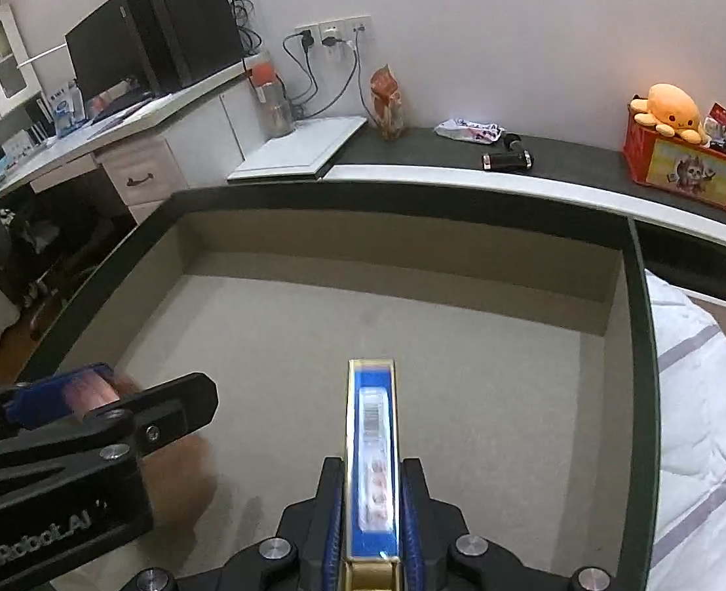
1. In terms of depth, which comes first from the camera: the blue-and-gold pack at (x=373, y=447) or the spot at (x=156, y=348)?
the blue-and-gold pack at (x=373, y=447)
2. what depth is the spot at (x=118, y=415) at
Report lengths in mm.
About 87mm from the camera.
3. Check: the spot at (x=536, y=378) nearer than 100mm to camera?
no
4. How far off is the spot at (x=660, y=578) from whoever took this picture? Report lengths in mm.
Roughly 90mm from the viewpoint.
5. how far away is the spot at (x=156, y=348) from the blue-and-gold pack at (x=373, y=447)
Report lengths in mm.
That's roughly 181mm.
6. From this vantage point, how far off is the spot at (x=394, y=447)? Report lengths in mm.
Looks like 103mm.
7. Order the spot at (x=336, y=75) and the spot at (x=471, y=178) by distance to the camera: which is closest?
The spot at (x=471, y=178), I think.
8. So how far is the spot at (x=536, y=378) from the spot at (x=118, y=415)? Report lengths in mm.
Straight line: 163mm.
